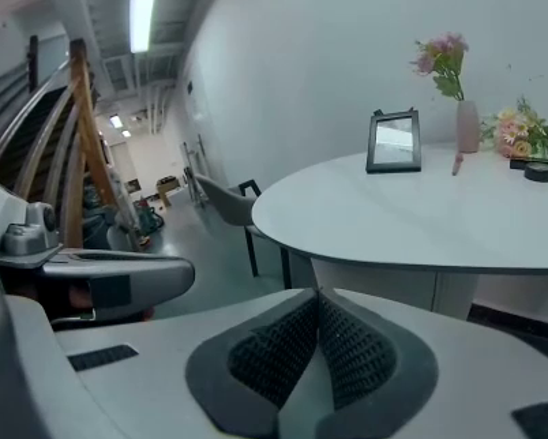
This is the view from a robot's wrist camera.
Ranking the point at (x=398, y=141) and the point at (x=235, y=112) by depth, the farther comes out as the point at (x=235, y=112).
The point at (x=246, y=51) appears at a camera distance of 117.8 cm.
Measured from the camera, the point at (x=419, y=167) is 33.0 cm away.
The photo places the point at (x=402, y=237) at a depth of 19.3 cm.
